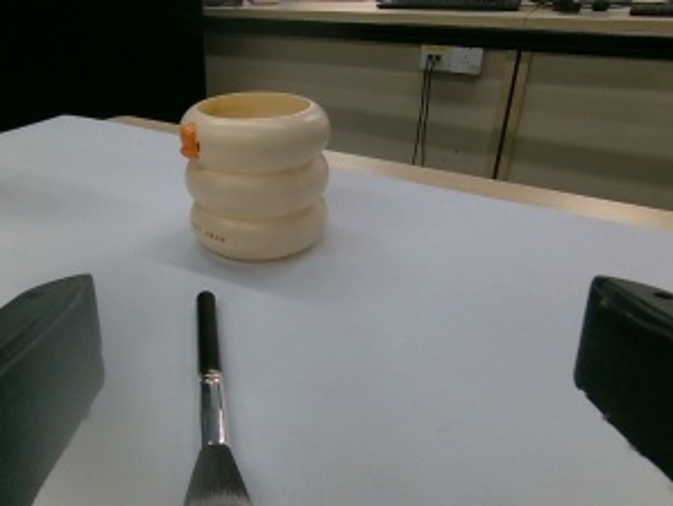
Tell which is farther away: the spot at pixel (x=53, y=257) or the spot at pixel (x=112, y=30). spot at pixel (x=112, y=30)
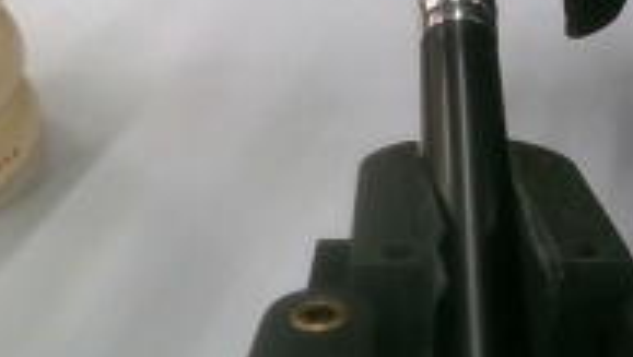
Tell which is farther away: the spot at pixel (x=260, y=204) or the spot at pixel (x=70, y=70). spot at pixel (x=70, y=70)
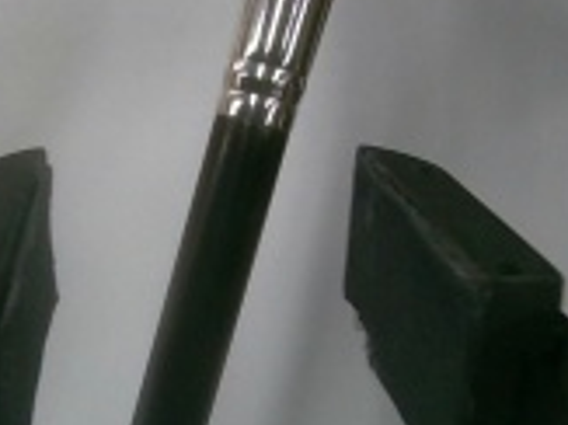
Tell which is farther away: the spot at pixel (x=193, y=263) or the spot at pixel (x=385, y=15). spot at pixel (x=385, y=15)
